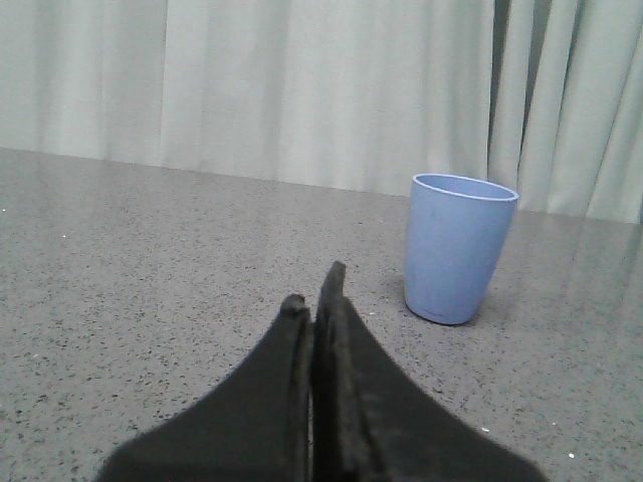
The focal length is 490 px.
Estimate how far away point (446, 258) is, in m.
0.358
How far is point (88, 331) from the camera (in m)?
0.311
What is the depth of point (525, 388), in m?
0.313
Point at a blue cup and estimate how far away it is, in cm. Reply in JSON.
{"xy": [460, 216], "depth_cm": 34.3}
